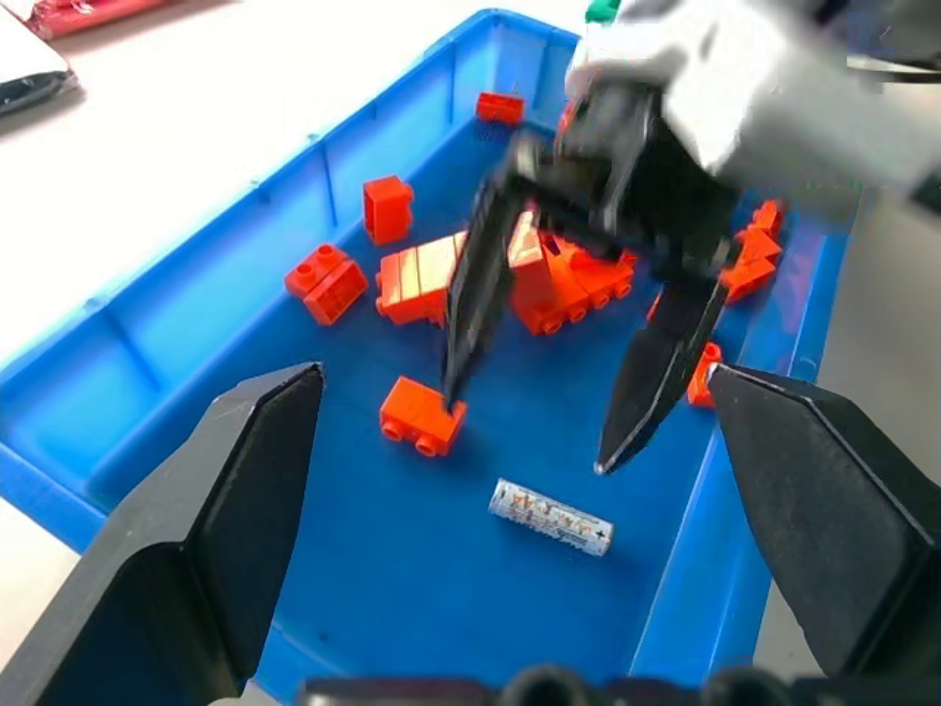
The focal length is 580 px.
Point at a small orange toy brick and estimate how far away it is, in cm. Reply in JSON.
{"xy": [422, 416], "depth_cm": 21.1}
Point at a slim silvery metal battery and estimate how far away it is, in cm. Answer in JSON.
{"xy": [549, 518], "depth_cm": 19.8}
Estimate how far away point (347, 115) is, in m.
0.246
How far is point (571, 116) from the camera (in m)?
0.167
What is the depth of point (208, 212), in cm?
20.5
